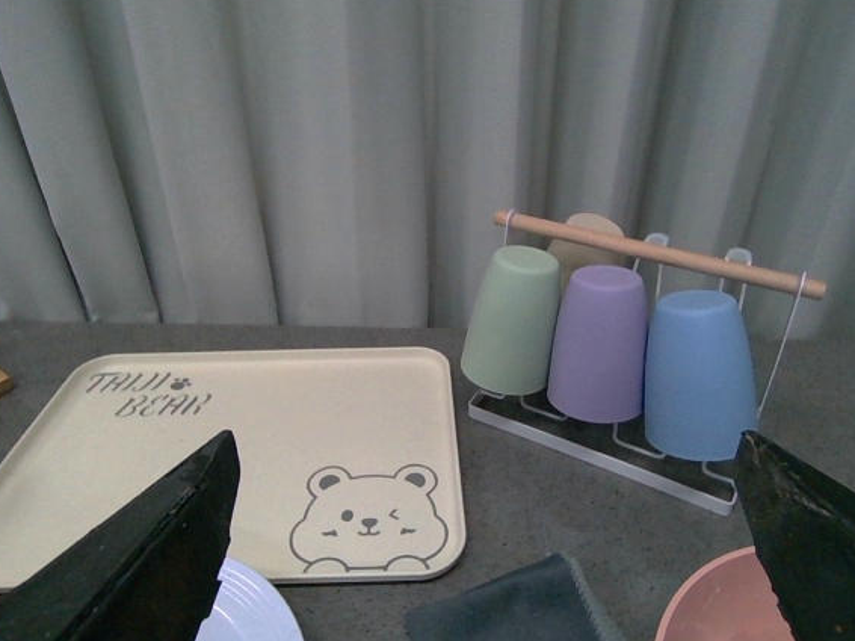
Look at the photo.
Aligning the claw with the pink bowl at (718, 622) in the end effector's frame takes 15.2 centimeters to the right and 24.1 centimeters down.
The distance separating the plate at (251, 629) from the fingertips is 32.7 centimeters.
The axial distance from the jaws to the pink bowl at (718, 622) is 12.2 centimeters.
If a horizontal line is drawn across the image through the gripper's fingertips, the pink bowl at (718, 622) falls below it.
